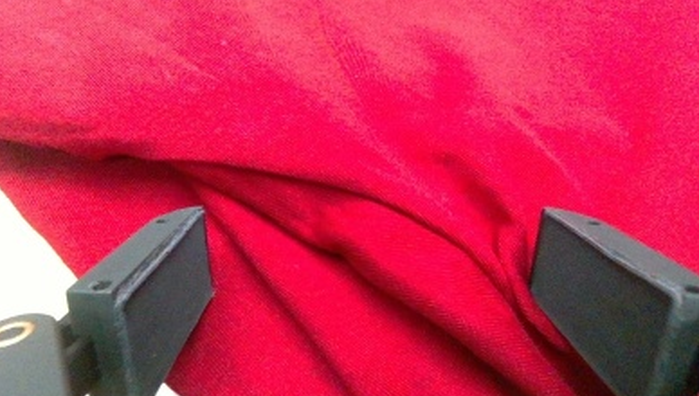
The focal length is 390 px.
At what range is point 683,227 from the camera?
0.095 metres

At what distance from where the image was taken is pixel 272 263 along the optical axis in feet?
0.297

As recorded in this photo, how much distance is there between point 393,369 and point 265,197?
0.158 ft

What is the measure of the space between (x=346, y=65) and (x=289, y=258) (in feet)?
0.190

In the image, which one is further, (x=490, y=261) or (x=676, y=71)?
(x=676, y=71)

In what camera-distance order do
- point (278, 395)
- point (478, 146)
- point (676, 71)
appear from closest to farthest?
1. point (278, 395)
2. point (478, 146)
3. point (676, 71)

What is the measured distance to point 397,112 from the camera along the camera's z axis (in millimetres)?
106

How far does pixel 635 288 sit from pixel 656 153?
60mm

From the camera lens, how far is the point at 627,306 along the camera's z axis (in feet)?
0.219

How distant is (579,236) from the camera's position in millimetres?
76

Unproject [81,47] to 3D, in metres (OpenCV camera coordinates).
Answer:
(-0.068, -0.038, 0.097)

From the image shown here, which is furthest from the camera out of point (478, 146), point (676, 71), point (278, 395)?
point (676, 71)

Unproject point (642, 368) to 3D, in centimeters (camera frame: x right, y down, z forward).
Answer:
(4.8, 2.8, 6.4)

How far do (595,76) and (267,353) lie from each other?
0.432ft

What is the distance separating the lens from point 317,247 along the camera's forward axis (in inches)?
3.68

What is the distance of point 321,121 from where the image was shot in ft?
0.318

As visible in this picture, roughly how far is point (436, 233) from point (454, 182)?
0.66 inches

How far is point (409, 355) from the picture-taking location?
84mm

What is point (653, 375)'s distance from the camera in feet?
0.206

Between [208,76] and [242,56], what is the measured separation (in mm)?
11

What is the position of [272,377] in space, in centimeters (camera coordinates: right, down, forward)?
(-1.6, 3.8, 8.1)

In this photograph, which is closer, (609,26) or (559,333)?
(559,333)
